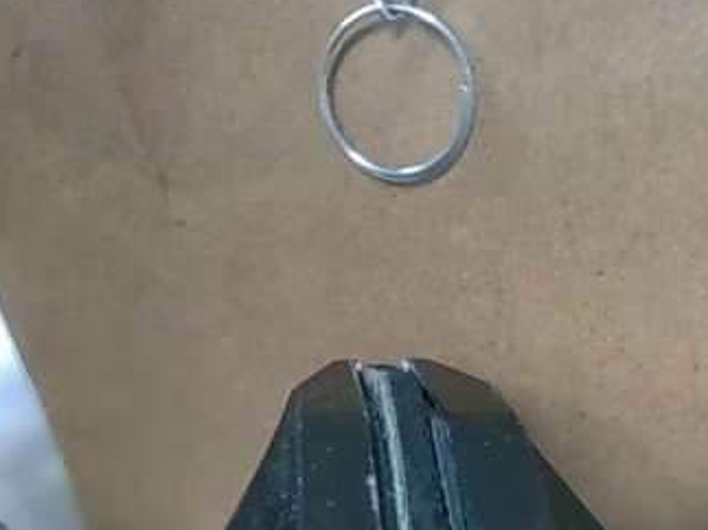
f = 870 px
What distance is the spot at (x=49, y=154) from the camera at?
10.2cm
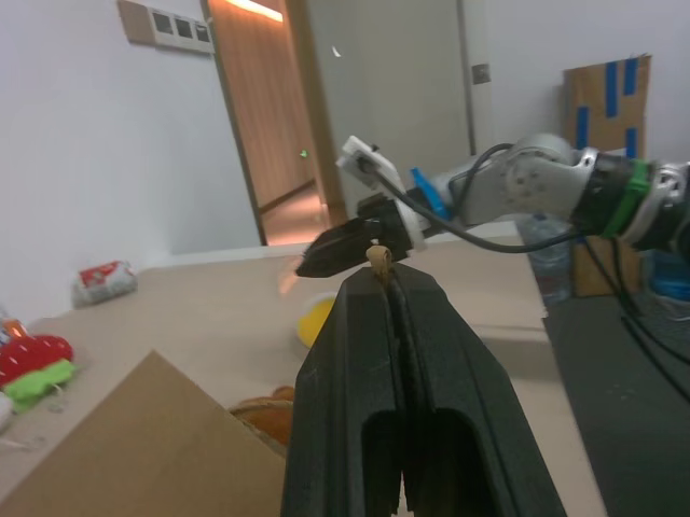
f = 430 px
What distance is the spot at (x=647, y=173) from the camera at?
29.1cm
